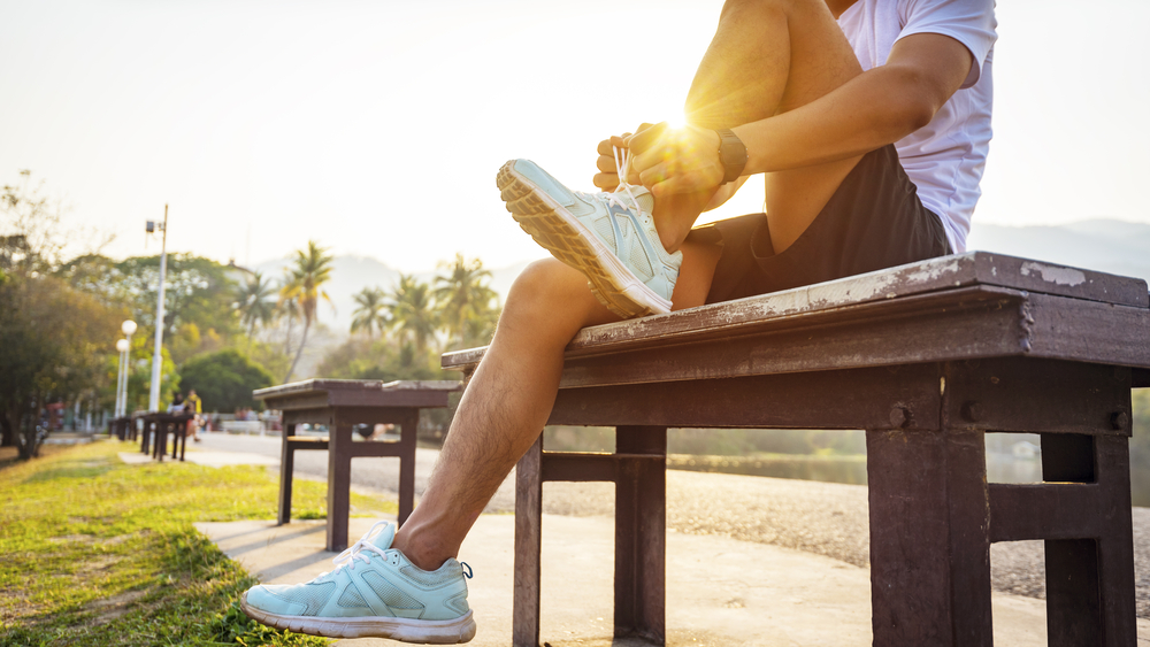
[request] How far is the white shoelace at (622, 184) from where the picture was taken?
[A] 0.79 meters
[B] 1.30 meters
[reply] B
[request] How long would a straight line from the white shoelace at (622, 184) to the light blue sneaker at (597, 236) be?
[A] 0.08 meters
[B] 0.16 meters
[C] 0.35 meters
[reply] B
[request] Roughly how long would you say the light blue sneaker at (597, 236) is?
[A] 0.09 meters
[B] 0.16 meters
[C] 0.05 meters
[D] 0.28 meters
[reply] D
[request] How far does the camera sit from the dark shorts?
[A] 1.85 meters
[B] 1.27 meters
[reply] B
